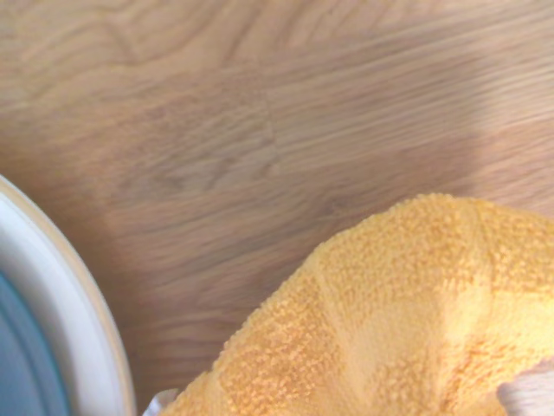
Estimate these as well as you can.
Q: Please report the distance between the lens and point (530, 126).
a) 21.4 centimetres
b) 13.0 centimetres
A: a
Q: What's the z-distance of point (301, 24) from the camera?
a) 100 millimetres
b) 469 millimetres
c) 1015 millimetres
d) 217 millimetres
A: d
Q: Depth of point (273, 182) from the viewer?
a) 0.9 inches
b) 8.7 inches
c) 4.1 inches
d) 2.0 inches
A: b
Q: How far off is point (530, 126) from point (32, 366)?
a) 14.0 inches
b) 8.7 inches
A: b
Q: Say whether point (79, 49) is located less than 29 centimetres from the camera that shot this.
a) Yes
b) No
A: a
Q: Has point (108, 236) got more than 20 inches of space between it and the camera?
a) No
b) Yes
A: a
